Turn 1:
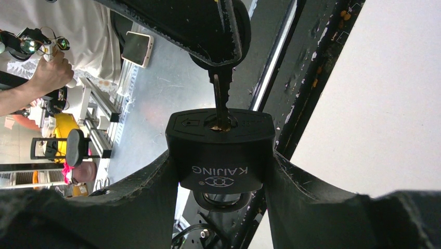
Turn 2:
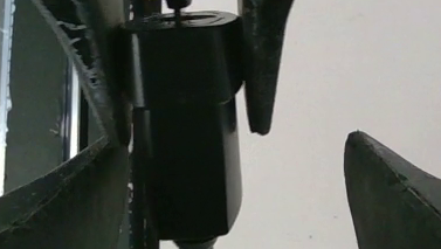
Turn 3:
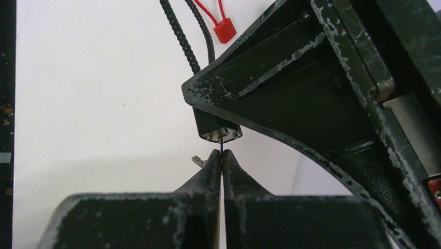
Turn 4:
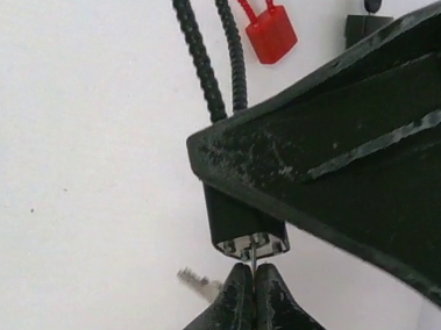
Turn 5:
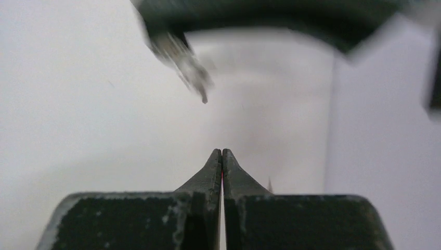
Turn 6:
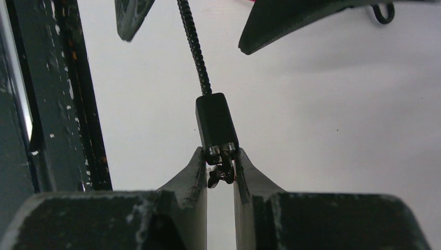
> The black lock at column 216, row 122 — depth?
12.1 cm
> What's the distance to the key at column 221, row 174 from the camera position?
12.1 cm
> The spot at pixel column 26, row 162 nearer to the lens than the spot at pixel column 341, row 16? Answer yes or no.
yes
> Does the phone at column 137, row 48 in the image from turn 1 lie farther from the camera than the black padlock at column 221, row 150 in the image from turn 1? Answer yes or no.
yes
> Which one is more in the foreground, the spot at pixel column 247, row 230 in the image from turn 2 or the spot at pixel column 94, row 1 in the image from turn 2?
the spot at pixel column 94, row 1 in the image from turn 2
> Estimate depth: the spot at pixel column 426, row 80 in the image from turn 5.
49.4 cm
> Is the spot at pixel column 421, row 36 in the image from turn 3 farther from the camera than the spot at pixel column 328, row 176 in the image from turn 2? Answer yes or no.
no
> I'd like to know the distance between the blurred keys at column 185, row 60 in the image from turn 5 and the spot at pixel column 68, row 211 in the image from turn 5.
11.6 cm
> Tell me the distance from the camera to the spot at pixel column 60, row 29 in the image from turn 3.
25.4 cm
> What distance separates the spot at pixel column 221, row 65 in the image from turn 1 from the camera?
9.0 cm
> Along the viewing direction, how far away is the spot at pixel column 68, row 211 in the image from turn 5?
3.3 cm
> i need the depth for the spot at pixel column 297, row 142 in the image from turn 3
8.7 cm
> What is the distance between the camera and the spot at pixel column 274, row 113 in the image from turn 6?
32.8 cm
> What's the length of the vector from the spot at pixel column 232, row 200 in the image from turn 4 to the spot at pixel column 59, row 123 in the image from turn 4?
18.9 cm
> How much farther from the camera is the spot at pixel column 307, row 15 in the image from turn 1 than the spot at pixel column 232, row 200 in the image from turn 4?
12.6 cm
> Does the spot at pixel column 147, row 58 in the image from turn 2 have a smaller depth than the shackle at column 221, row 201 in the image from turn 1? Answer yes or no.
yes
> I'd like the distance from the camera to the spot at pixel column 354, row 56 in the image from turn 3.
7.1 cm
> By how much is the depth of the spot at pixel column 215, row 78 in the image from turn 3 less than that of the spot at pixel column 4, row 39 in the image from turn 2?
33.9 cm
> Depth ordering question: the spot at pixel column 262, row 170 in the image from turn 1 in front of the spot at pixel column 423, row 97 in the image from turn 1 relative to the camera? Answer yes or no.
yes
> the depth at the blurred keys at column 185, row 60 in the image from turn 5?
13.7 cm
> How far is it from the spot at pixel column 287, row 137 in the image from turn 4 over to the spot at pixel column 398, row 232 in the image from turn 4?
3.8 cm
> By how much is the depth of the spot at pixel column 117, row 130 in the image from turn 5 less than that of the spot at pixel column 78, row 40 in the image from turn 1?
55.9 cm
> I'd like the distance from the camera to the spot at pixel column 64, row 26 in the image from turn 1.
78.7 cm
